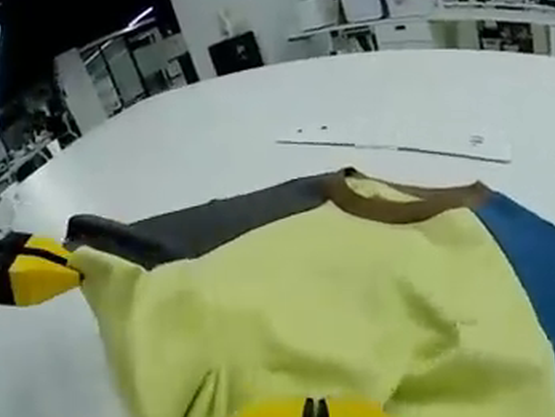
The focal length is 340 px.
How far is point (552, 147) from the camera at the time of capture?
0.855 feet

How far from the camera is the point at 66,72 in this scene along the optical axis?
5247mm

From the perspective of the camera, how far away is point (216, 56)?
2.611 m

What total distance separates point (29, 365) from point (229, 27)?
280.0 cm

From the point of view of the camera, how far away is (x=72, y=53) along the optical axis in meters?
5.209

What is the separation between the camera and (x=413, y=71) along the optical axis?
599 millimetres

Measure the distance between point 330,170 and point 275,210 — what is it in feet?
0.265

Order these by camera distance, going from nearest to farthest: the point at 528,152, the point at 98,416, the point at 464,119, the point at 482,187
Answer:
the point at 98,416
the point at 482,187
the point at 528,152
the point at 464,119

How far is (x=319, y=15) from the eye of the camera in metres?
2.247

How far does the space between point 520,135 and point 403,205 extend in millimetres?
198

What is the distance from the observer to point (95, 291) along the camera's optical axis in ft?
0.602

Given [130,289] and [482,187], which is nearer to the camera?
[130,289]

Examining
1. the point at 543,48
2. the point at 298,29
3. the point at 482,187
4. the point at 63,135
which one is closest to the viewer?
the point at 482,187

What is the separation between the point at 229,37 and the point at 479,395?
288.6cm

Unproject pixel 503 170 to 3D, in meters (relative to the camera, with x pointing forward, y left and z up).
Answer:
(0.257, -0.203, 0.040)

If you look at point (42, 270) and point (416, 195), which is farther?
point (416, 195)

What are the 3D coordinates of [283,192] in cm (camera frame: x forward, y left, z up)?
(32.5, -0.6, 1.5)

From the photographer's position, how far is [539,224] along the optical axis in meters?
0.187

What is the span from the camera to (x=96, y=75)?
18.496 feet

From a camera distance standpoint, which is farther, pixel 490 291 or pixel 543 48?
pixel 543 48

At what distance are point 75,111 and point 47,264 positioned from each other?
22.381ft

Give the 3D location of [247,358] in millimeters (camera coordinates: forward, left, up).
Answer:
(166, 17, -79)

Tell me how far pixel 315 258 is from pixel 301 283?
2.5cm
